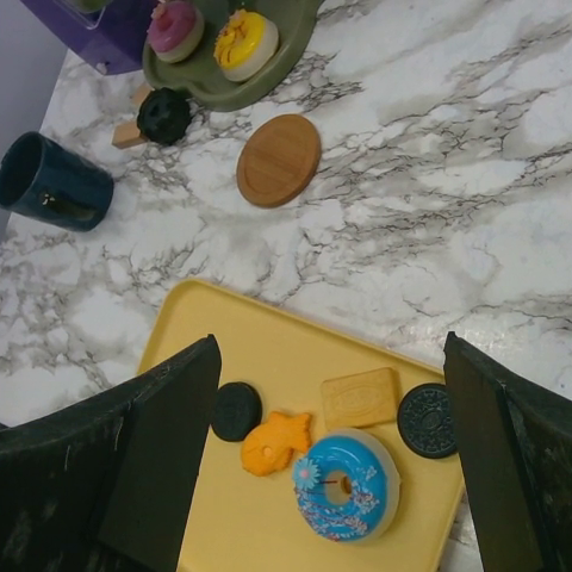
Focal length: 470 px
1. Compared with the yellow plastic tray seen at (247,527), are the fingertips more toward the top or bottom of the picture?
Top.
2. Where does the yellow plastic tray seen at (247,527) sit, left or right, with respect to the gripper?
Left.
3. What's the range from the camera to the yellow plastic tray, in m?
0.344 metres.
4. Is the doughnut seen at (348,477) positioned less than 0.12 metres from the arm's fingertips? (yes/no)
No.
